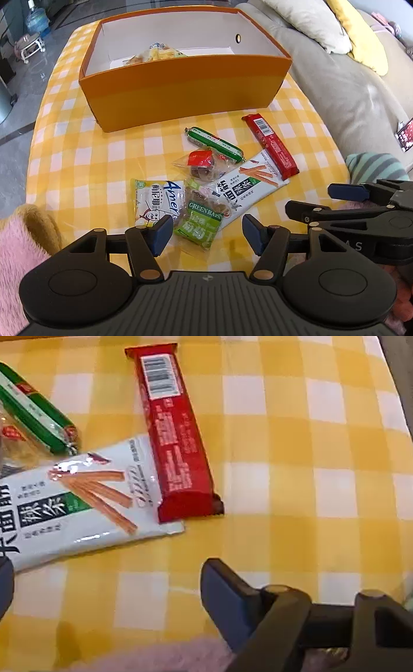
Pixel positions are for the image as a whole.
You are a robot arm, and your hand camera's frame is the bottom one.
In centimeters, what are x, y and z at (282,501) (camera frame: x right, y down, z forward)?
(4.5, -0.1, 25.3)

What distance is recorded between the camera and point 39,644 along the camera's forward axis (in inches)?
8.42

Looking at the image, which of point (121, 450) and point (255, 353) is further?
point (255, 353)

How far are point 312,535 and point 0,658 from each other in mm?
184

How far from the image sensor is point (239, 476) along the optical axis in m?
0.255

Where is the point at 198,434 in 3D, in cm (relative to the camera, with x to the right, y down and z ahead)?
(-0.4, -3.9, 24.5)

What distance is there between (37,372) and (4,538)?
0.394 feet

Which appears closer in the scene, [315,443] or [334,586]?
[334,586]

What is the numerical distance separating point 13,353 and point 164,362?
0.111 m

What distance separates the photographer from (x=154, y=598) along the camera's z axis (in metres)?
0.229

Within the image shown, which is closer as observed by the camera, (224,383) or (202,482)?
(202,482)

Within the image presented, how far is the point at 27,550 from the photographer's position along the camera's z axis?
220mm

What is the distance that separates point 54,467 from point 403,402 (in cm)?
40.3

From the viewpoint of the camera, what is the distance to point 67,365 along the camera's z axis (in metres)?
0.274

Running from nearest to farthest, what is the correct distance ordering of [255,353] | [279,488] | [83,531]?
[83,531], [279,488], [255,353]

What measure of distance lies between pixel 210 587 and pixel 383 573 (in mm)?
155

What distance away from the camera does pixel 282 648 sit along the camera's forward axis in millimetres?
75

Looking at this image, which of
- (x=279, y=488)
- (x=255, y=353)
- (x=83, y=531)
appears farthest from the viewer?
(x=255, y=353)

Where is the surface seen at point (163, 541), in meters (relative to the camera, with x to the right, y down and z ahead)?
(-0.023, 0.020, 0.239)

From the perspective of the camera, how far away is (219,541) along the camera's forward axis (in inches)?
9.51

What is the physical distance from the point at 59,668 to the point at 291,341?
25.5 cm

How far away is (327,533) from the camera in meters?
0.249

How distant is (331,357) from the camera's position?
11.49 inches
